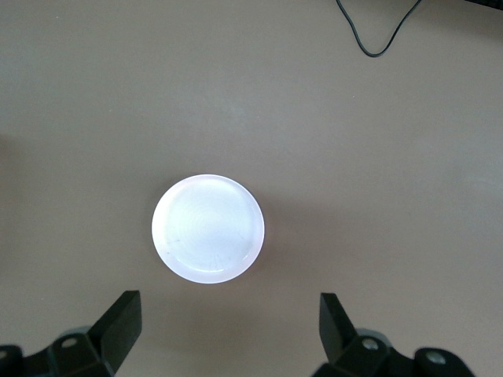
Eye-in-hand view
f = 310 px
What is the depth value of the pink plate at (207, 228)?
A: 2.022 metres
B: 0.514 metres
C: 0.259 metres
D: 1.019 metres

B

From the wrist camera view, is the pink plate at (207, 228) on the gripper's left side?
A: Yes
B: No

A

